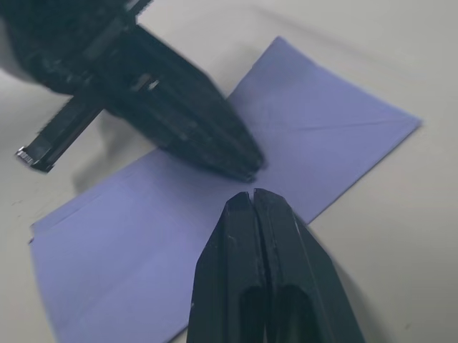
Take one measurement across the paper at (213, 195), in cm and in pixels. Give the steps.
Physical size ≈ 14.5 cm
Opposite edges: (51, 321), (355, 87)
Size in pixels = sqrt((355 - 51)^2 + (321 - 87)^2) = 384 px
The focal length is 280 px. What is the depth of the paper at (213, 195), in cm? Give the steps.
Distance = focal length * physical size / size in pixels = 280 * 14.5 / 384 = 10.6 cm
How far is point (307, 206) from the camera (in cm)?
9.7
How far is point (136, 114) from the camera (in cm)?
10.5
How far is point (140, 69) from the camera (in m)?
0.105
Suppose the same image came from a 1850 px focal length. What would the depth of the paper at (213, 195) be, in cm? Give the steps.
Distance = focal length * physical size / size in pixels = 1850 * 14.5 / 384 = 69.9 cm
